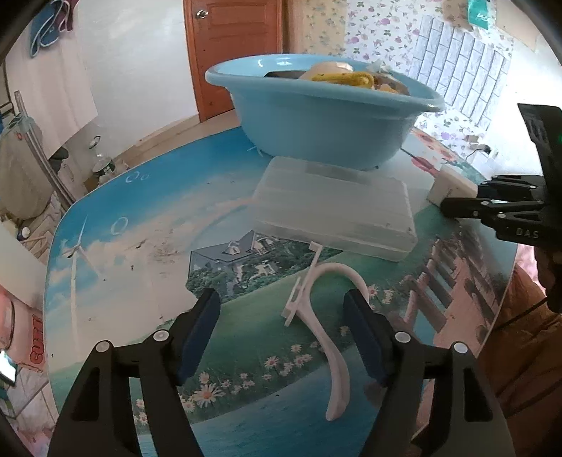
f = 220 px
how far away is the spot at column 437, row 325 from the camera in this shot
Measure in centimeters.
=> 10.7 centimeters
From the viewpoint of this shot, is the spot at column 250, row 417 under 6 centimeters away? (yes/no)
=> no
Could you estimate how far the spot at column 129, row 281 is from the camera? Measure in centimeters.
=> 13.0 centimeters
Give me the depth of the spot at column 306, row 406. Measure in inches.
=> 3.3 inches
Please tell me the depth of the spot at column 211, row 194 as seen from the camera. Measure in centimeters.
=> 18.5 centimeters
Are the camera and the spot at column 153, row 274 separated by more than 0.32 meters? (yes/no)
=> no
